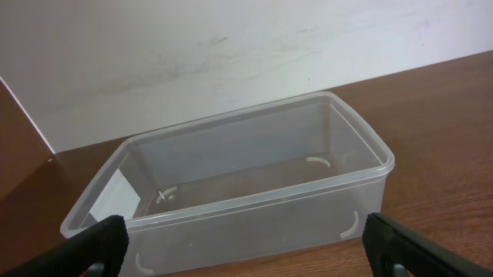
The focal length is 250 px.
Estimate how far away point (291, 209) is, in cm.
22.4
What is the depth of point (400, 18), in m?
0.539
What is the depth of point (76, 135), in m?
0.656
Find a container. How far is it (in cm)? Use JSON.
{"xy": [249, 183], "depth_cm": 37.8}
